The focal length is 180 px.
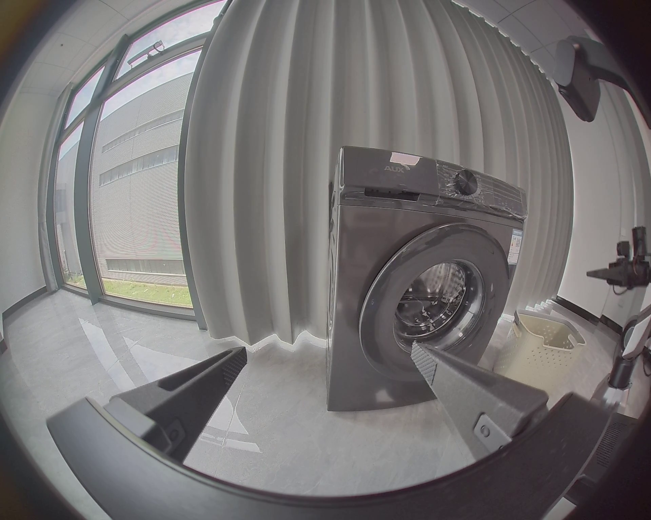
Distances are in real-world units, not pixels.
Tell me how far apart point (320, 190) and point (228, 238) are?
1.463ft

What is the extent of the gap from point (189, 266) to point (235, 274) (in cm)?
33.8

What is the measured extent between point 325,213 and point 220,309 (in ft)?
2.384

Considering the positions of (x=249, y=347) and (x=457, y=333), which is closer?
(x=457, y=333)

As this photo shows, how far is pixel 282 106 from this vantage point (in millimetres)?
572

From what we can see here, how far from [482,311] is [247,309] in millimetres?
947

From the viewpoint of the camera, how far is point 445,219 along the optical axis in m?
0.347

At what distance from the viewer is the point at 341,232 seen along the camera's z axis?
1.177ft

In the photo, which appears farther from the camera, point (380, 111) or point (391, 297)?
point (380, 111)

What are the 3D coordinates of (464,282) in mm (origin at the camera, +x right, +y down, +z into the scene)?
(425, 68, 446)

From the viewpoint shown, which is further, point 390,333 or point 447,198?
point 390,333

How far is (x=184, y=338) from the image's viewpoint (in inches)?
32.70

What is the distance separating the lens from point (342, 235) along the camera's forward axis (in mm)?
360

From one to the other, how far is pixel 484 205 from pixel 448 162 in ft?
0.458

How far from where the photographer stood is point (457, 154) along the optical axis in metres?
0.667

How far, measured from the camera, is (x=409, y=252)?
34.4 centimetres

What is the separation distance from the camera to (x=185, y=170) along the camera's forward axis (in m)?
0.605

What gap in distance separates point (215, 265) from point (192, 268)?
0.400 feet

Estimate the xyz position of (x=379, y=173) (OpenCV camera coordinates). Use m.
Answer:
(0.110, -0.171, 0.321)

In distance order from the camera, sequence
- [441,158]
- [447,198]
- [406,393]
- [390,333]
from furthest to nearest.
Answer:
1. [441,158]
2. [406,393]
3. [390,333]
4. [447,198]

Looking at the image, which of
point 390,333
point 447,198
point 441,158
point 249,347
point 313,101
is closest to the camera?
point 447,198

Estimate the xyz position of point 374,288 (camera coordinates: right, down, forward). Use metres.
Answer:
(0.103, 0.060, 0.357)

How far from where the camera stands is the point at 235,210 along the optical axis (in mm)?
669
